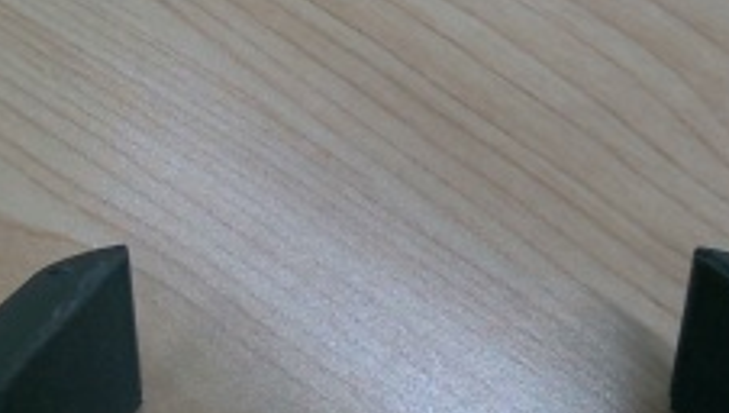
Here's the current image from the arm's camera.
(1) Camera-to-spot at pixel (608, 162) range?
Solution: 12 cm
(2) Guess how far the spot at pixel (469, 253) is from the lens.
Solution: 11 cm
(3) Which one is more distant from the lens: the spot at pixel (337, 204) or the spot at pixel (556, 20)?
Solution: The spot at pixel (556, 20)
